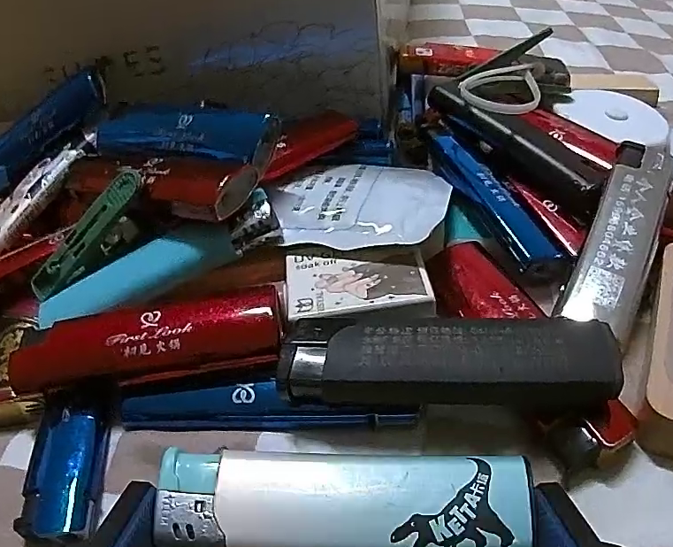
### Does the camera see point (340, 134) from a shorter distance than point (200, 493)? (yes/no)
no

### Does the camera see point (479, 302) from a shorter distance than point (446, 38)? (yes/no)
yes

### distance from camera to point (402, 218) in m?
about 0.167 m

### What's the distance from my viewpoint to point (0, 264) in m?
about 0.174 m

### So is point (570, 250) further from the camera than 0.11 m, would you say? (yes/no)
yes

